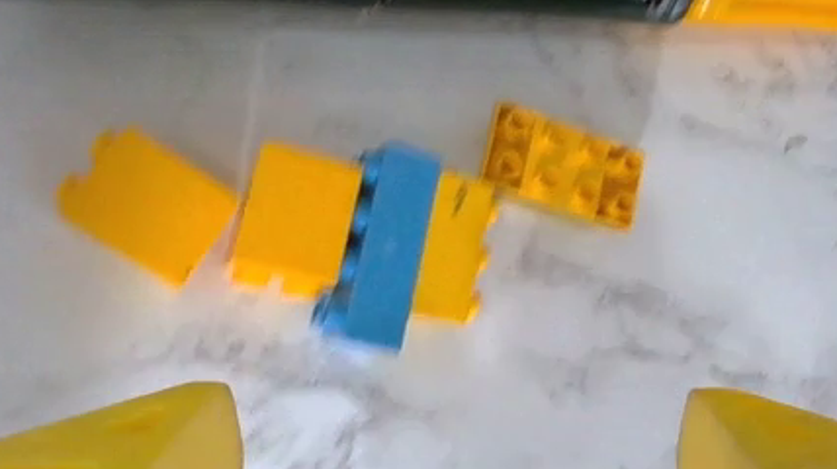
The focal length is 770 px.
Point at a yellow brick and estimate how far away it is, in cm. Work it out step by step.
Pixel: (302, 200)
Opposite edges: (279, 284), (314, 156)
Apparent size = sqrt((314 - 279)**2 + (284 - 156)**2) = 133 px
Real size ~ 4.0 cm
Depth = focal length * real size / apparent size = 770 * 4.0 / 133 = 23.2 cm
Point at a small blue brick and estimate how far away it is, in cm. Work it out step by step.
Pixel: (366, 307)
Opposite edges: (355, 338), (403, 145)
Apparent size = sqrt((403 - 355)**2 + (338 - 145)**2) = 199 px
Real size ~ 6.2 cm
Depth = focal length * real size / apparent size = 770 * 6.2 / 199 = 24.0 cm
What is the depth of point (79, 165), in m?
0.238
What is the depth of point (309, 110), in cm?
26.7
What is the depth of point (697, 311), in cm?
31.5
